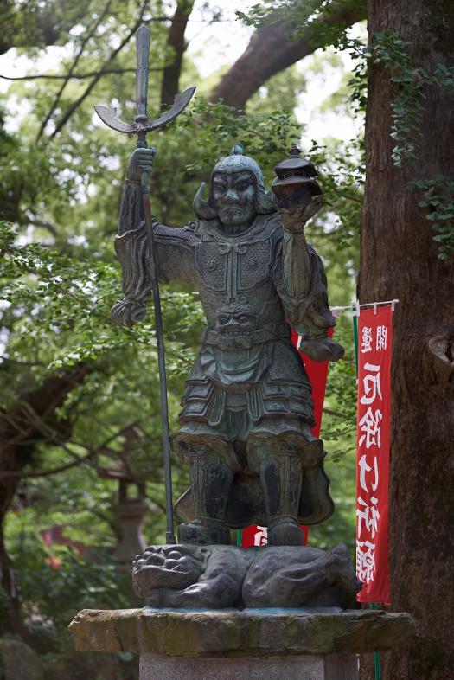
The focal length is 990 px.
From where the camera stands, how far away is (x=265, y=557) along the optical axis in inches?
180

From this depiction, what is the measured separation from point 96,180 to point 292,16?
479cm

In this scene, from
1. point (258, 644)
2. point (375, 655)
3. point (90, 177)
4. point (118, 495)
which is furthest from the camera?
point (118, 495)

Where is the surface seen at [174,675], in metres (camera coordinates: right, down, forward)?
(-0.24, 1.51, 4.47)

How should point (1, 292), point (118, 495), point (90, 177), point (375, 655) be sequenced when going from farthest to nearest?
point (118, 495), point (90, 177), point (1, 292), point (375, 655)

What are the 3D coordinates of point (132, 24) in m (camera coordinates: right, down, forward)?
(-1.27, -4.24, 13.30)

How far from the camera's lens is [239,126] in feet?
29.4

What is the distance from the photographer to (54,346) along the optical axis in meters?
11.4

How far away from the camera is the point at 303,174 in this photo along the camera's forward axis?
462 cm

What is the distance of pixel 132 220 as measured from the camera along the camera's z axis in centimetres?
537

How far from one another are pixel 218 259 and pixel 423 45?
11.8 feet

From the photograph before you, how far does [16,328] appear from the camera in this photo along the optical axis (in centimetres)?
1195

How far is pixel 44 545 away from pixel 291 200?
14.4 m

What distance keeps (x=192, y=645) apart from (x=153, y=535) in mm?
12695

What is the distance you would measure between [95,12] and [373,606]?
893 centimetres

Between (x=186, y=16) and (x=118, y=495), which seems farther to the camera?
(x=118, y=495)

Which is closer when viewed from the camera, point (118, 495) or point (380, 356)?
point (380, 356)

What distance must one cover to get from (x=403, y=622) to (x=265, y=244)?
6.47 ft

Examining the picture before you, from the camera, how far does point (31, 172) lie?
11.5 m

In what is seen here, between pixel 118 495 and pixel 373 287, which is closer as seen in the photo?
pixel 373 287

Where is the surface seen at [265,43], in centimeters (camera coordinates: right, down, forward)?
(49, -374, 1249)

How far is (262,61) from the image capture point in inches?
492

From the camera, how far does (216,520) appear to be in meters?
4.96
